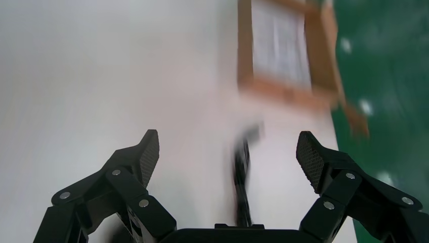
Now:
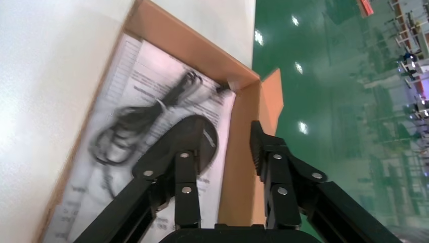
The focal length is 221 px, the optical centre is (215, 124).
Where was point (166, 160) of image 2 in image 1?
on the gripper
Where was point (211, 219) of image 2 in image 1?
[306, 76]
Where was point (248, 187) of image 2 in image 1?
[326, 49]
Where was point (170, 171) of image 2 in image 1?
on the gripper
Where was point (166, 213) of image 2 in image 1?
[282, 69]
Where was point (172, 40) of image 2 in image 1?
out of view
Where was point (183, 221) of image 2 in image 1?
on the gripper
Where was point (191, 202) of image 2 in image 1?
on the gripper
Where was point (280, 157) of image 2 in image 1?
on the gripper
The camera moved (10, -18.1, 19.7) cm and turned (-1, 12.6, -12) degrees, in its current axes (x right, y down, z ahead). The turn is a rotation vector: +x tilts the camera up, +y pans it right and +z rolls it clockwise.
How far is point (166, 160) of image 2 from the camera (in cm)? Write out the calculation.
Same point in image 1: it moves with the camera, so can't triangulate
Depth by eye ≈ 11.5 cm
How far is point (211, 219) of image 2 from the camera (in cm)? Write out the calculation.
Same point in image 1: (306, 76)
Lens distortion: small
With the camera's turn undone = (306, 76) rotated by (1, -12.6, 12) degrees = (261, 89)
Disparity in y = 89 − 219 = -130 px
Pixels from centre = 89 − 124 = -35 px
Depth = (focal length × move down − pixels from centre × move ahead) ÷ disparity = (221 × (-18.1) − (-35) × 19.7) ÷ (-130) = (-4000.1 − (-689.5)) ÷ (-130) = -3310.6 ÷ (-130) = 25.5 cm
